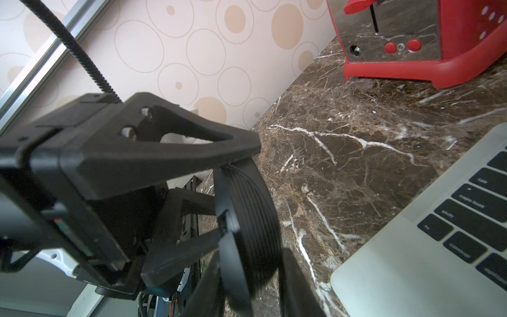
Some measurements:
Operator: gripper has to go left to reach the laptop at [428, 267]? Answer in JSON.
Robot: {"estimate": false}
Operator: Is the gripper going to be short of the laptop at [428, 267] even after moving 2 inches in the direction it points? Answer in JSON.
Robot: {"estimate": false}
